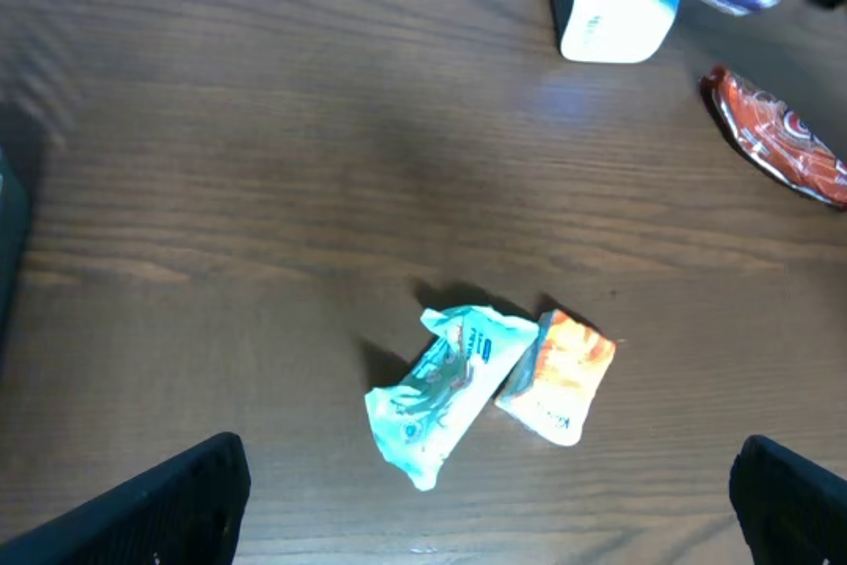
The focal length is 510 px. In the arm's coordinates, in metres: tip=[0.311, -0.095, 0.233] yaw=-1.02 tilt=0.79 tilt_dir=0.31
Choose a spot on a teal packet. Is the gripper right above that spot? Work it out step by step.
Teal packet: pixel (422, 410)
Spot straight below the gripper: (399, 448)
Offset right in the picture ≈ 0.012 m
Offset up in the picture ≈ 0.021 m
Picture right, in the arm's axes = (cos(yaw), sin(yaw)) = (cos(-1.02), sin(-1.02)) = (0.523, -0.852)
Picture up, in the arm's axes = (-sin(yaw), cos(yaw)) = (0.852, 0.523)
Move = offset right × picture right + offset up × picture up = 0.012 × (0.523, -0.852) + 0.021 × (0.852, 0.523) = (0.024, 0.001) m
New position = tip + move = (0.311, -0.095) + (0.024, 0.001) = (0.335, -0.094) m
Distance to move = √(0.024² + 0.001²) = 0.024 m
Lined up (within 0.02 m)? 0.024 ≥ 0.02, so no
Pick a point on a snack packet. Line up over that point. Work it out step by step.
Snack packet: pixel (548, 394)
Spot straight below the gripper: (399, 448)
Offset right in the picture ≈ 0.090 m
Offset up in the picture ≈ 0.032 m
Picture right, in the arm's axes = (cos(yaw), sin(yaw)) = (cos(-1.02), sin(-1.02)) = (0.523, -0.852)
Picture up, in the arm's axes = (-sin(yaw), cos(yaw)) = (0.852, 0.523)
Move = offset right × picture right + offset up × picture up = 0.090 × (0.523, -0.852) + 0.032 × (0.852, 0.523) = (0.074, -0.060) m
New position = tip + move = (0.311, -0.095) + (0.074, -0.060) = (0.385, -0.155) m
Distance to move = √(0.074² + (-0.060)²) = 0.095 m
Already lined up (within 0.02 m)? 0.095 ≥ 0.02, so no
